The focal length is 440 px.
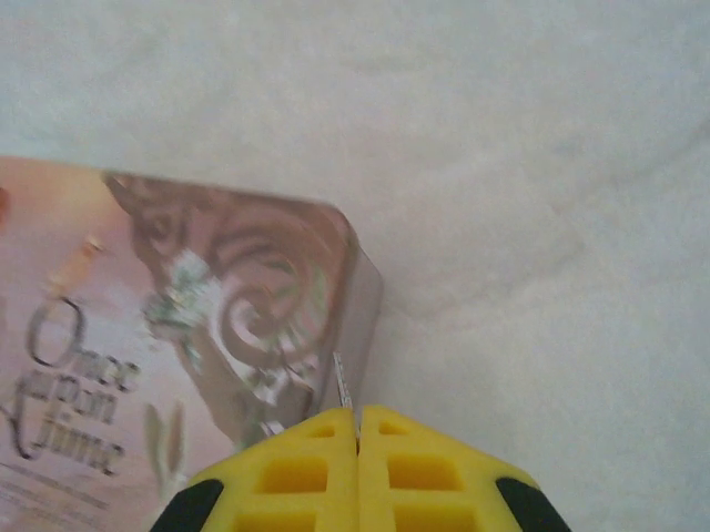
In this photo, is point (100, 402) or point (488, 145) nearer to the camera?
point (100, 402)

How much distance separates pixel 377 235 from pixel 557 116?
115 mm

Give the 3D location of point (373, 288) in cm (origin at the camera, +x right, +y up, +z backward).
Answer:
(1.2, -1.0, -21.5)

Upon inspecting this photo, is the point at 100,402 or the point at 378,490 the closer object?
the point at 378,490

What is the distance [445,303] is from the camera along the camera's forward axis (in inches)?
8.73

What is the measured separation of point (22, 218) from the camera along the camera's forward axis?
0.188 m

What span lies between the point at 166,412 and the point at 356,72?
217 mm

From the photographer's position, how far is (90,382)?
16.2 centimetres

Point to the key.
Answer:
[342, 386]

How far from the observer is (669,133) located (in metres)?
0.215

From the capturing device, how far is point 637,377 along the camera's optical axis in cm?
19.4

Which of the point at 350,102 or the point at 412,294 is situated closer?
the point at 412,294

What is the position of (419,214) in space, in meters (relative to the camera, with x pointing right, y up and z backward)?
(0.038, 0.029, -0.236)

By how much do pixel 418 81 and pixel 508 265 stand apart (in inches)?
4.77

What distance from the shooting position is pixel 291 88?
0.276 meters

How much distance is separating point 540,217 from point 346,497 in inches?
7.75

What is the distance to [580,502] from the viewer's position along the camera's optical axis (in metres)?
0.188

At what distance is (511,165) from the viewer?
23.0 cm
